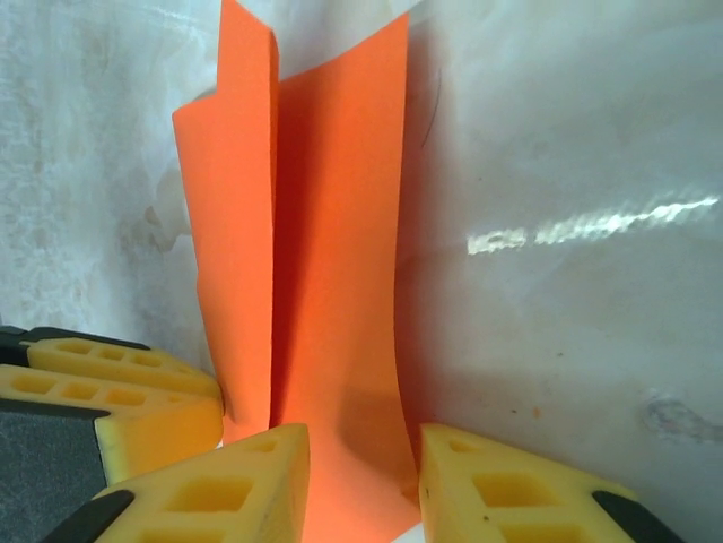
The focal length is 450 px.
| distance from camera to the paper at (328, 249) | 99 mm |
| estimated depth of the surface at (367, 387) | 97 mm |
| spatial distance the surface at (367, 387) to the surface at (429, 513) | 28 mm |
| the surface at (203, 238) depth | 134 mm |
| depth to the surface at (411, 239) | 91 mm |
